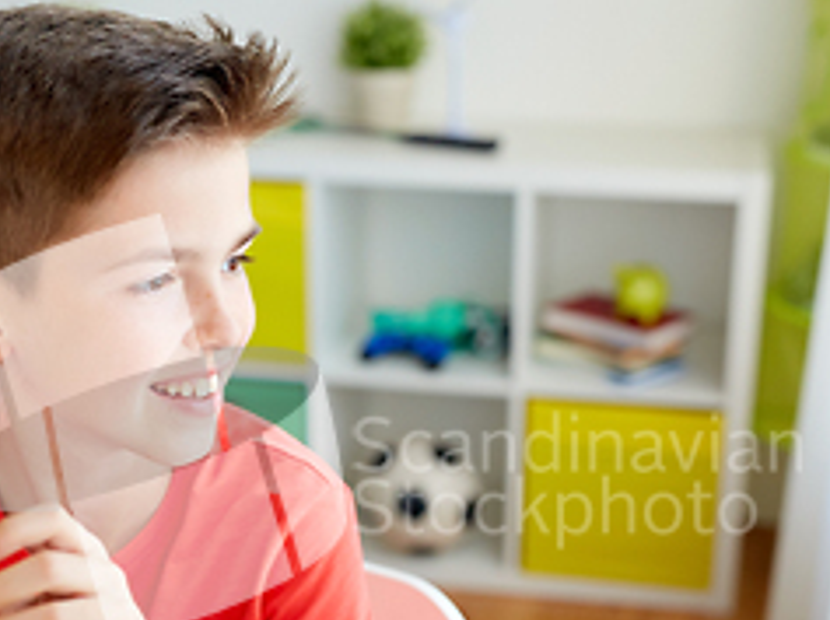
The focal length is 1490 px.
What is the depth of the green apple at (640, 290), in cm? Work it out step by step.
Edges: (642, 262), (642, 325)
True size ≈ 9.4 cm
Size in pixels = 325 - 262 = 63 px
Depth = focal length × true size / size in pixels = 1490 × 9.4 / 63 = 222.3 cm
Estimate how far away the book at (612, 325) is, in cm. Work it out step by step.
Edges: (545, 307), (685, 337)
True size ≈ 21.5 cm
Size in pixels = √((685 - 545)² + (337 - 307)²) = 143 px
Depth = focal length × true size / size in pixels = 1490 × 21.5 / 143 = 224.0 cm
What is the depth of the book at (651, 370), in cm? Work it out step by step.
Edges: (609, 380), (684, 365)
True size ≈ 11.2 cm
Size in pixels = √((684 - 609)² + (380 - 365)²) = 76 px
Depth = focal length × true size / size in pixels = 1490 × 11.2 / 76 = 219.6 cm
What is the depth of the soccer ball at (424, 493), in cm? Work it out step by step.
Edges: (353, 491), (479, 491)
True size ≈ 19.5 cm
Size in pixels = 479 - 353 = 126 px
Depth = focal length × true size / size in pixels = 1490 × 19.5 / 126 = 230.6 cm
